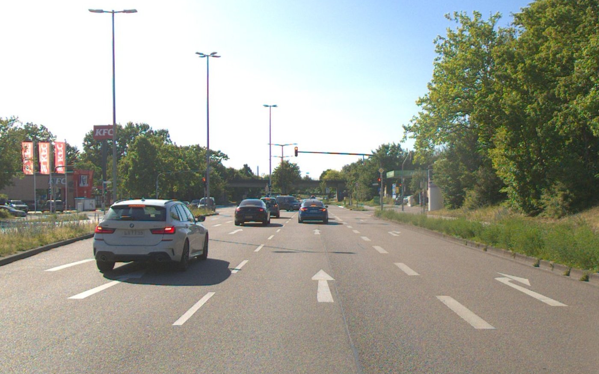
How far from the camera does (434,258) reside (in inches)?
720

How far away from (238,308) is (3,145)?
176ft

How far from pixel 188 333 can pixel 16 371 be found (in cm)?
210

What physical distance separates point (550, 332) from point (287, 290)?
186 inches

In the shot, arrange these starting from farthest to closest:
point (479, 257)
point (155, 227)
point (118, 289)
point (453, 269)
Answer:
point (479, 257)
point (453, 269)
point (155, 227)
point (118, 289)

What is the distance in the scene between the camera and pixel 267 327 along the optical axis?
27.3 ft

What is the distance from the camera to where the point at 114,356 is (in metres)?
6.63

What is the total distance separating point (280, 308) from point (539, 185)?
86.5ft

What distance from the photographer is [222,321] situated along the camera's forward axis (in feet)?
28.2

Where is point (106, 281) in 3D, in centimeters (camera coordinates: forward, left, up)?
(1265, 349, -165)

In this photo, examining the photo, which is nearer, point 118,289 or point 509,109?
point 118,289

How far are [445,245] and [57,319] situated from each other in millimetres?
17052

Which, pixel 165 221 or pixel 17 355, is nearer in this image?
pixel 17 355

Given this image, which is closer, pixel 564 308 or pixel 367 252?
pixel 564 308

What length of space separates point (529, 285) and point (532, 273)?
212cm

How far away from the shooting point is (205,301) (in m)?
10.2

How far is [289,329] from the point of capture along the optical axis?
26.5 feet

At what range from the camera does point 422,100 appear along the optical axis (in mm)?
50656

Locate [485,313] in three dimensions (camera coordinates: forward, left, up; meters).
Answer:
(9.43, -2.57, -1.66)

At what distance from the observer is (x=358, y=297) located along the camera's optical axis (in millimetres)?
10701

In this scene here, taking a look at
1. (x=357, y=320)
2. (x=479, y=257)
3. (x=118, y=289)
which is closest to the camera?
(x=357, y=320)

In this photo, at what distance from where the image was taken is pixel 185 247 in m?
14.3

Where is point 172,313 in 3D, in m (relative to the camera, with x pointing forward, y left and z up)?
(9.14, 1.67, -1.60)
